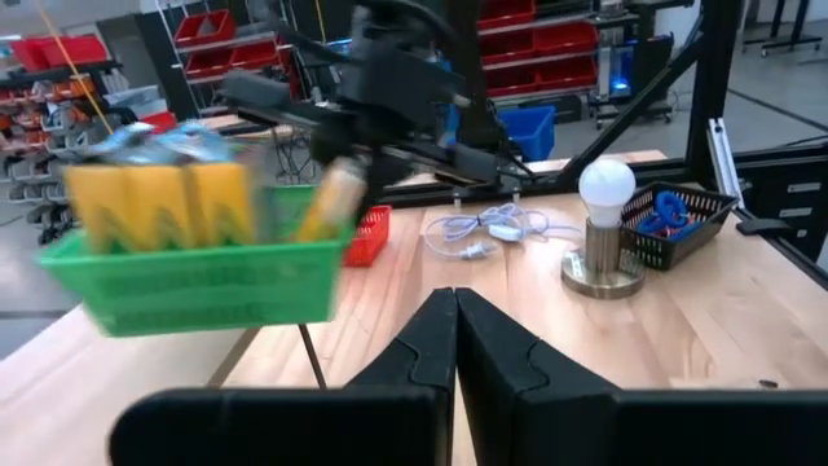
Q1. To put the white bulb at the image centre by turning the camera, should the camera turn left or right?
A1. Right

Q2. Would cropping away the right half of this picture keep the part of the green basket located at (234,286) in view?
A2. Yes

